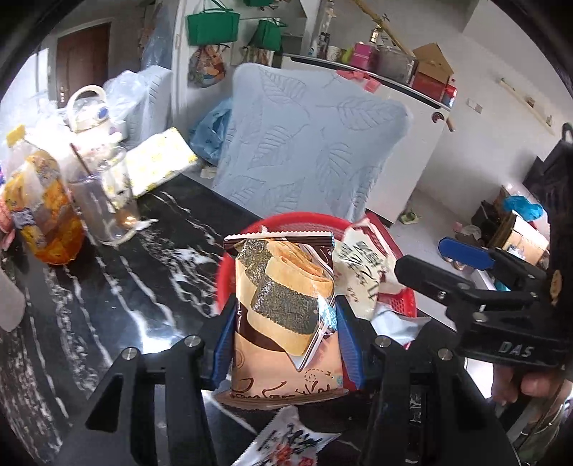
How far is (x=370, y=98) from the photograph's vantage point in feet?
1.255

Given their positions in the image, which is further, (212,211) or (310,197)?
(310,197)

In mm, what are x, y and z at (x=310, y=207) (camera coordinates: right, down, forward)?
(57, -82, 498)

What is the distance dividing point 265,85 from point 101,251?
1.639ft

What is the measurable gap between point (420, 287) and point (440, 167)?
2.587 m

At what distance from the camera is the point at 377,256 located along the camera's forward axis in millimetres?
168

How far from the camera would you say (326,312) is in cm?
10.6

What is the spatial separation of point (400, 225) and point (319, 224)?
168.0 cm

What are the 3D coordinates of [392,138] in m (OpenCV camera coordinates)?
(0.218, -0.212, 0.375)

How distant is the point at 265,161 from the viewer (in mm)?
506

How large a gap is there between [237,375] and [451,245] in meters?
0.199

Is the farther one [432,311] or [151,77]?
[432,311]

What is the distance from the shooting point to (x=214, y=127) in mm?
1291

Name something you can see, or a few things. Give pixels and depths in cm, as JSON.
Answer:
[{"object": "seaweed-roll packet", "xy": [283, 305], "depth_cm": 10.5}]

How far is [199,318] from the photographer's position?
7.69 inches

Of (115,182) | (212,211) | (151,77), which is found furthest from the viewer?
(151,77)

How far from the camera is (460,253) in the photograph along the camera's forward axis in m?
0.154

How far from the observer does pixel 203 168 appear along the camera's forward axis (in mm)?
1600
